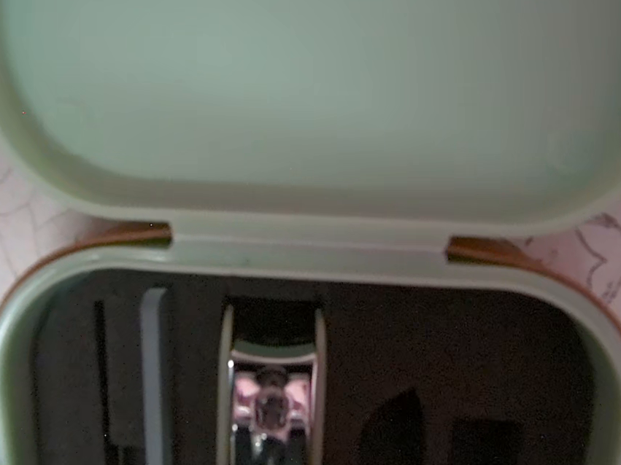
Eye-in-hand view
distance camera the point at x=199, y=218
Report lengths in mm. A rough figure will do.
Approx. 79 millimetres
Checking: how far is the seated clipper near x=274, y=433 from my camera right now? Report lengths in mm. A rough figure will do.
Approx. 81 millimetres
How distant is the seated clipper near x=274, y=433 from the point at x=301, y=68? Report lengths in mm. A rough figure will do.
Approx. 58 millimetres
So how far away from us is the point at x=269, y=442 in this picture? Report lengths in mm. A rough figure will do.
Approx. 81 millimetres
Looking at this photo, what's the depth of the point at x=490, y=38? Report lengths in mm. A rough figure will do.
Approx. 86 millimetres
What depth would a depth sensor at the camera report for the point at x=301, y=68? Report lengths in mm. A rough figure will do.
Approx. 85 millimetres
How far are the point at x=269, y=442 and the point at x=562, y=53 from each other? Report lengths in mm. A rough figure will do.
Approx. 79 millimetres
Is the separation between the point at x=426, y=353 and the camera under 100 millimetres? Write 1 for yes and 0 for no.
1
